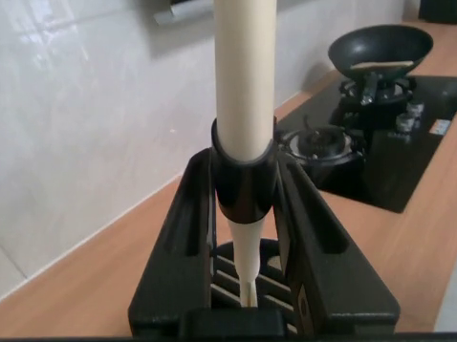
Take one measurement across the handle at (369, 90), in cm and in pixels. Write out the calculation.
True span ≈ 8.2 cm
Opposite edges: (367, 104), (372, 73)
Span in pixels = √((372 - 367)² + (104 - 73)²) = 31 px
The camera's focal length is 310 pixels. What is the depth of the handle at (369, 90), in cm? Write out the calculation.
Distance = focal length · true span / span in pixels = 310 · 8.2 / 31 = 82.0 cm
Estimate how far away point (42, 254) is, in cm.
62.4
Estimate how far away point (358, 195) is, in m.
0.619
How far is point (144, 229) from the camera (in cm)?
65.1
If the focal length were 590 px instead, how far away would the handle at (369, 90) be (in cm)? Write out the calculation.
Distance = focal length · true span / span in pixels = 590 · 8.2 / 31 = 156.1 cm
